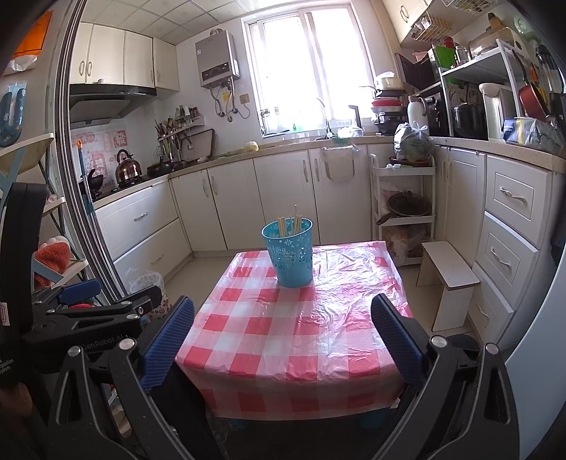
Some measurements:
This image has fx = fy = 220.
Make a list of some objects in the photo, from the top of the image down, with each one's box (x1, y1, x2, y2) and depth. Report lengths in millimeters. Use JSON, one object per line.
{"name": "white thermos jug", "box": [408, 96, 429, 134], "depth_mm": 1028}
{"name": "metal kettle", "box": [115, 149, 143, 184], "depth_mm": 1354}
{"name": "black frying pan", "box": [147, 155, 174, 178], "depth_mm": 1592}
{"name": "black frying pan", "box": [377, 191, 429, 225], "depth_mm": 1145}
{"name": "blue plastic basket", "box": [262, 218, 312, 288], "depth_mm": 534}
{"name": "white step stool", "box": [416, 241, 480, 332], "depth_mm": 774}
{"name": "red cloth", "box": [176, 242, 412, 420], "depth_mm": 402}

